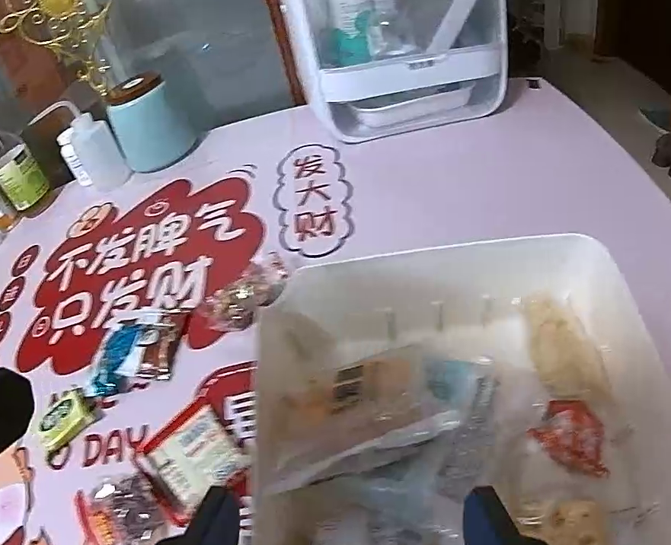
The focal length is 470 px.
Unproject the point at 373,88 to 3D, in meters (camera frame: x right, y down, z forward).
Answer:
(0.043, -0.222, 0.527)

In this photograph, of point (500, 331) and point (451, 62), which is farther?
point (451, 62)

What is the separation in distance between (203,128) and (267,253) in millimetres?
411

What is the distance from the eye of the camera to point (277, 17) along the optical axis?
2.103 feet

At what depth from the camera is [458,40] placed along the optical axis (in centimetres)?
51.8

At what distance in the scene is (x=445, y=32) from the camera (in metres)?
0.51

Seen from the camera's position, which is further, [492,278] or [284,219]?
[284,219]

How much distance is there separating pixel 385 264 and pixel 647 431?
20.8 centimetres

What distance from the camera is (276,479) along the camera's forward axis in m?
0.23

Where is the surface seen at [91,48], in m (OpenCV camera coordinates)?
(-0.386, -0.384, 0.618)

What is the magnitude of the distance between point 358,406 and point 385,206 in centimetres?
29.2

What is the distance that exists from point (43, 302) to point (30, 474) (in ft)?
0.80

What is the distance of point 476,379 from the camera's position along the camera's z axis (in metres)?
0.30

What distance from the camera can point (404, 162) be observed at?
55.3 centimetres

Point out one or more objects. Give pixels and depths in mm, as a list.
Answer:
- bin (643, 408): 236 mm

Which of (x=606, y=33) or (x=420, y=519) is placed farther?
(x=606, y=33)

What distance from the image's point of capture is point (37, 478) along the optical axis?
34.2cm

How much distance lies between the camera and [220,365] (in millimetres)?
392
